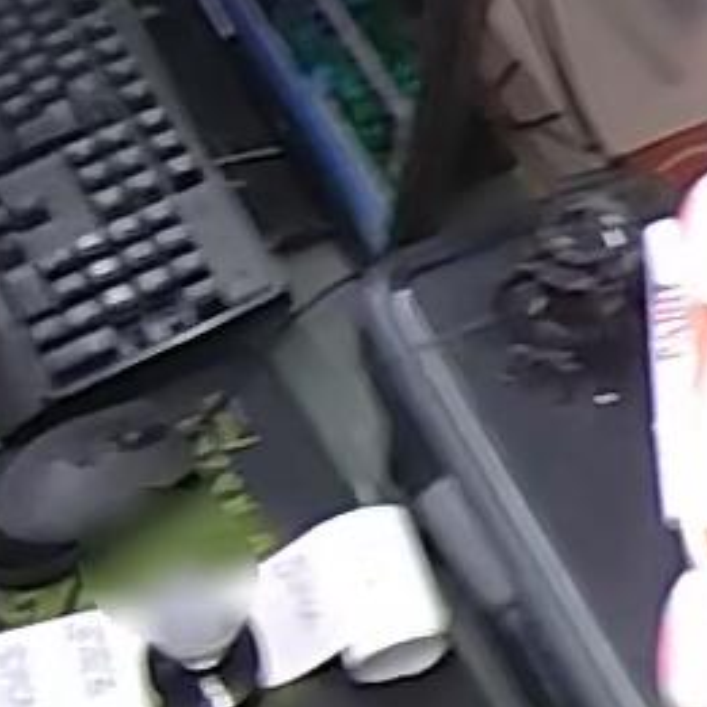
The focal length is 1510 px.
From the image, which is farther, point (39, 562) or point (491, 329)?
point (39, 562)

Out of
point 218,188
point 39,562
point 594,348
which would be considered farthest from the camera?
point 218,188

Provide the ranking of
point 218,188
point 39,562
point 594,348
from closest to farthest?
point 594,348 < point 39,562 < point 218,188

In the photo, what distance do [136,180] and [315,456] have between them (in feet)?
0.564

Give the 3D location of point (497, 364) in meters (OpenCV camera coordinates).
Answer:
(0.060, 0.005, 0.630)

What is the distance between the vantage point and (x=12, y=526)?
0.681 metres

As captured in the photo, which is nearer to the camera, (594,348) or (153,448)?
(594,348)

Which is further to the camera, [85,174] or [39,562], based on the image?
[85,174]

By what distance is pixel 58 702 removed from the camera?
2.178ft

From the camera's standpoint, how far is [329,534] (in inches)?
26.51

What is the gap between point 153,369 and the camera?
2.466 feet

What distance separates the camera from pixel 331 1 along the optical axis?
0.682 m

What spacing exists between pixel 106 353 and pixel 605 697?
31.9 cm

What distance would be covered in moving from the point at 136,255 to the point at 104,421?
8.9cm

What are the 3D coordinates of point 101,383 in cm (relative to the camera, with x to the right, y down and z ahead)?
(-12.2, 1.5, 74.1)

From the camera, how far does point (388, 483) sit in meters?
0.708

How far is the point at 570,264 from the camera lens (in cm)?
57.7

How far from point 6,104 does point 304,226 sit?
0.562 ft

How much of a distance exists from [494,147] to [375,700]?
1.173 ft

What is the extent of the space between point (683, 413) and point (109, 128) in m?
0.369

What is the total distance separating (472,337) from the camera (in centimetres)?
63.9

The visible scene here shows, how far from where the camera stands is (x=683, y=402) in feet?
1.914

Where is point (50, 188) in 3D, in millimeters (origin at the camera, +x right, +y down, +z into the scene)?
(-156, -85, 793)
